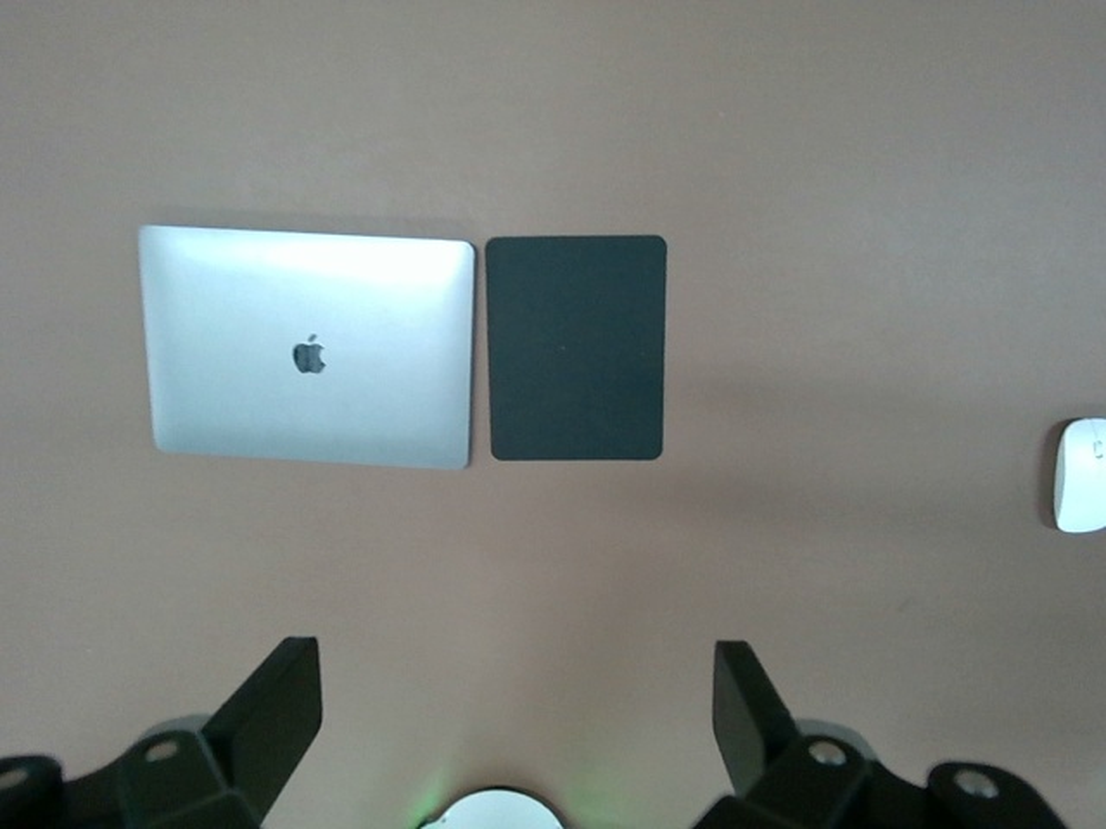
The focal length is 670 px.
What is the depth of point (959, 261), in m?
0.60
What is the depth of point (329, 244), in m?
0.60
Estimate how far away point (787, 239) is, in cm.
60.1
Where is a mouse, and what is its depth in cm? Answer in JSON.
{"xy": [1079, 474], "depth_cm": 62.0}
